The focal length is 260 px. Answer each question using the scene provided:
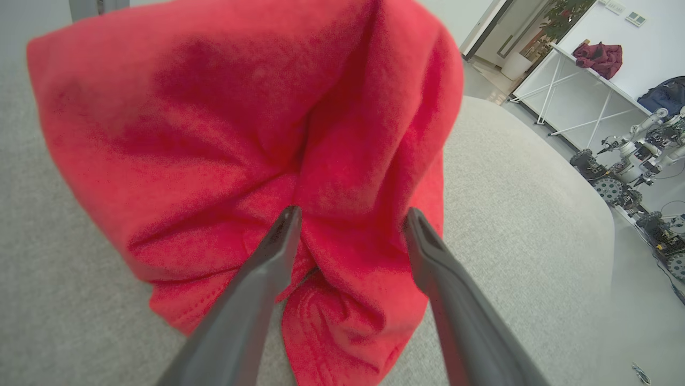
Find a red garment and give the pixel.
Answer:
[241,134]

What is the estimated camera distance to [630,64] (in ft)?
8.012

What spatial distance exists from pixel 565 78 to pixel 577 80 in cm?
11.7

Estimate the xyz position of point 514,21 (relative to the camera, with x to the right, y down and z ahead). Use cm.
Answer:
(222.8, -220.1, 330.4)

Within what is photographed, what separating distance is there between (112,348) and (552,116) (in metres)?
4.049

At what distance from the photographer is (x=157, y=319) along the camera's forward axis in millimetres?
117

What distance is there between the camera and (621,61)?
2.459 meters

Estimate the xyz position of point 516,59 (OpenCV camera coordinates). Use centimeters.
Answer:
(239.2, -181.2, 353.2)

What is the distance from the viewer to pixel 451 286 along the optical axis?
72 millimetres

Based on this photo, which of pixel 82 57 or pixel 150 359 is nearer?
pixel 82 57

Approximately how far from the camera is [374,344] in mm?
120

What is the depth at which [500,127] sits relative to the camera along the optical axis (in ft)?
1.862

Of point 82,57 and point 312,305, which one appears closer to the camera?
point 82,57

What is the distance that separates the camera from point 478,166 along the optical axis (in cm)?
36.7

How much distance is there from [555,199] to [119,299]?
56.1cm

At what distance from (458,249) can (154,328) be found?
0.217m

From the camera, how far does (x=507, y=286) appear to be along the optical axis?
0.230 meters

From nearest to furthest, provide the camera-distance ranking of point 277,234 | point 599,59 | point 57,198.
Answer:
point 277,234
point 57,198
point 599,59
